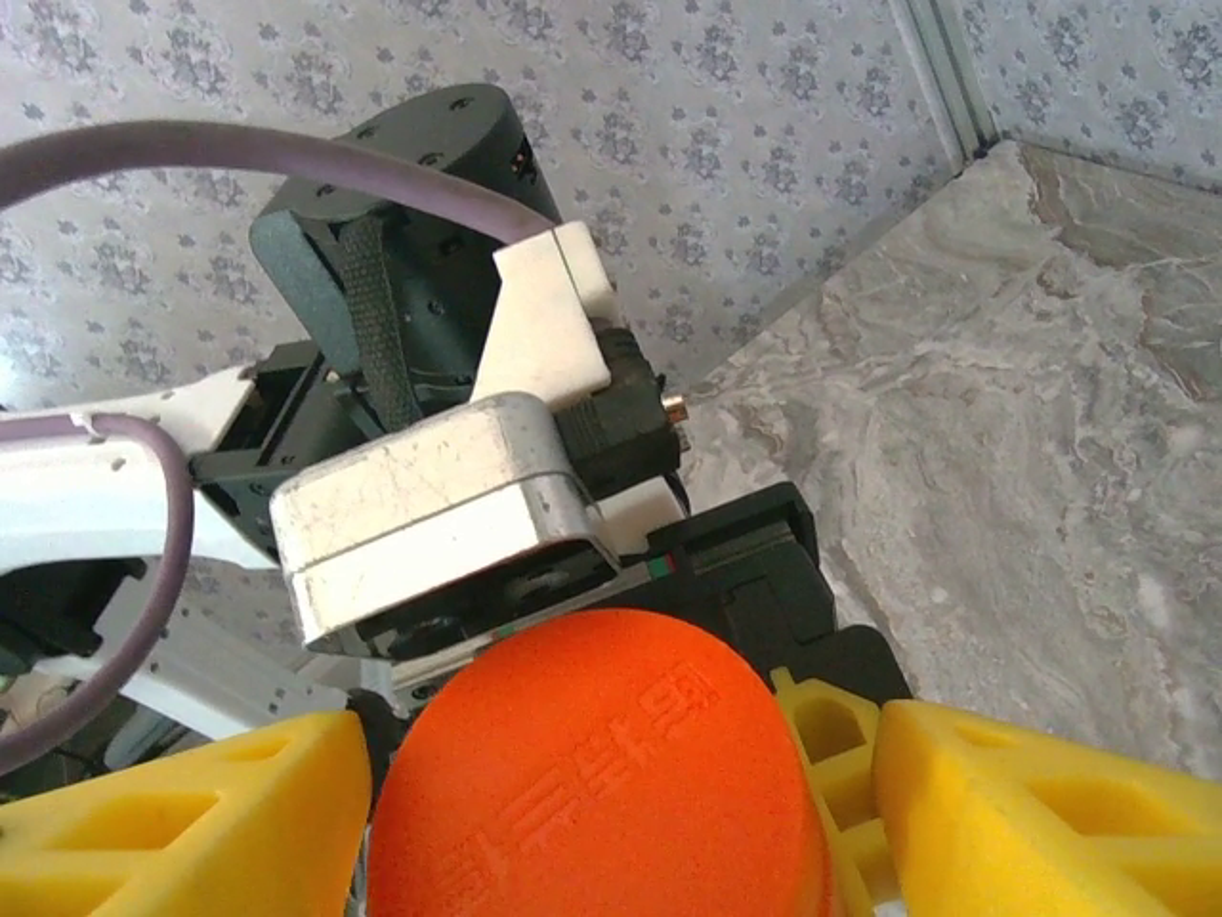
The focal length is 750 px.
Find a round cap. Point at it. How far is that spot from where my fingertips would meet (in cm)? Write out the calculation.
Where the fingertips would meet: pixel (622, 741), depth ≈ 9.3 cm
Round cap: pixel (608, 765), depth ≈ 8.0 cm
Forward = object depth - fingertip depth = 8.0 - 9.3 = -1.3 cm
Right of the fingertips ≈ -0.2 cm
Down from the fingertips ≈ -0.3 cm
Total distance = sqrt(forward^2 + right^2 + down^2) = sqrt((-1.3)^2 + (-0.2)^2 + (-0.3)^2) = 1.3 cm
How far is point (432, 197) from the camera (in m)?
0.126
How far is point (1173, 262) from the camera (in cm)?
52.6
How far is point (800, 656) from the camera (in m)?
0.136
